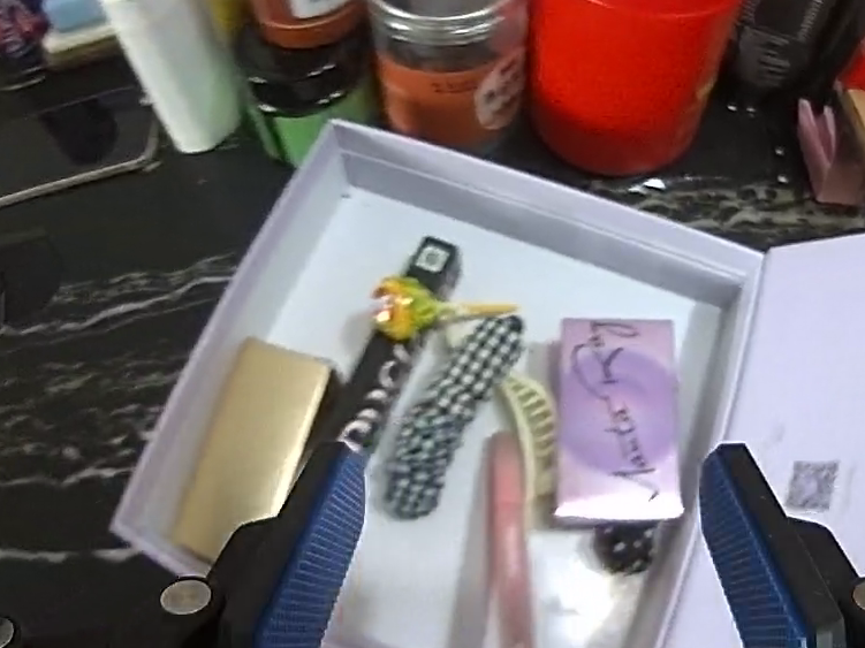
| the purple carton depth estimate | 28.4 centimeters |
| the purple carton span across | 5.0 centimeters |
